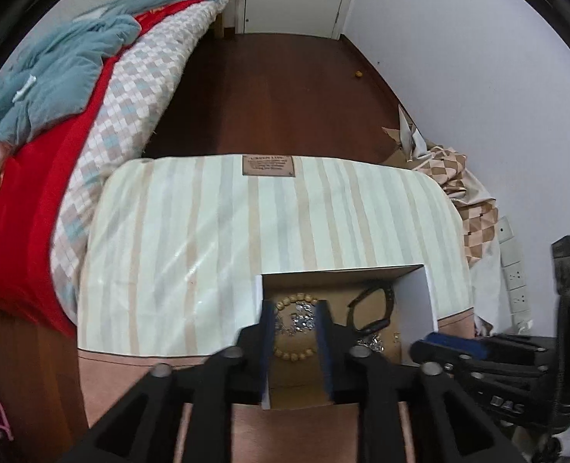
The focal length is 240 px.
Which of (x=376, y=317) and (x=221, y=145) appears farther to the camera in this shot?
(x=221, y=145)

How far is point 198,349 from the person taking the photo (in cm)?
22.6

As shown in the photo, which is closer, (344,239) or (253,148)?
(344,239)

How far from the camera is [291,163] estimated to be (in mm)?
341

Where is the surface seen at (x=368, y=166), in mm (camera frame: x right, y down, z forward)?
(135, -107, 357)

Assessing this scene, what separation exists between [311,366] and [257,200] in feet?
0.709

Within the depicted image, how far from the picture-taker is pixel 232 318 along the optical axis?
24.6 centimetres

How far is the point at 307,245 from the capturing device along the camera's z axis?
0.292 meters

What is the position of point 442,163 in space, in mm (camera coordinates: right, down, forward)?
(506, -229, 621)

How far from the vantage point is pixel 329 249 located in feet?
0.965

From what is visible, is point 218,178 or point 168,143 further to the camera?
point 168,143

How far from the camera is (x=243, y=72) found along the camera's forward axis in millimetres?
1193

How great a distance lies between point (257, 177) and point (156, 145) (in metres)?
0.847

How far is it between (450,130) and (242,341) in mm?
1159

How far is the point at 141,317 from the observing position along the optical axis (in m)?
0.230

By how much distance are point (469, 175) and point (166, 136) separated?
1272mm

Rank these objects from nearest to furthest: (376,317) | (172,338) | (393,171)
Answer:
1. (172,338)
2. (376,317)
3. (393,171)

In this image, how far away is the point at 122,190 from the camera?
0.290 meters

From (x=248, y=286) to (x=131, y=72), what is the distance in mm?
580

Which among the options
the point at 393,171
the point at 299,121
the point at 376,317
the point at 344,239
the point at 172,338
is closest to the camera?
the point at 172,338

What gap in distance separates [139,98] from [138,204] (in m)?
0.286

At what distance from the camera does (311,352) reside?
235 millimetres

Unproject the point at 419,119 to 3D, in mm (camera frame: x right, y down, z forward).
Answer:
(701, -600, 998)
